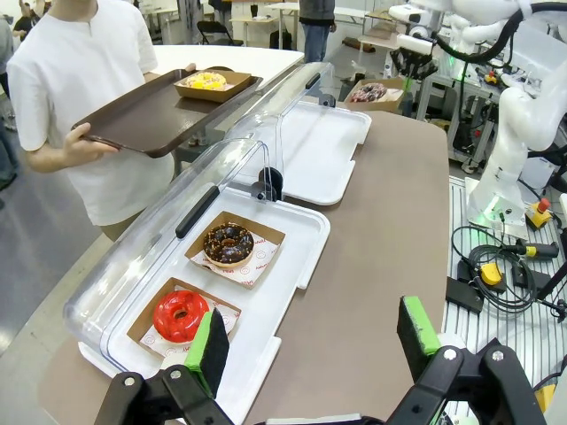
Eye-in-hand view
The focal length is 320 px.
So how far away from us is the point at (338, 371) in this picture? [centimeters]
approx. 44.8 centimeters
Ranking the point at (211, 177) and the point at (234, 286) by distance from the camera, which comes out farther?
the point at (234, 286)
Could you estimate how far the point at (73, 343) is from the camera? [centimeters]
approx. 45.2 centimeters
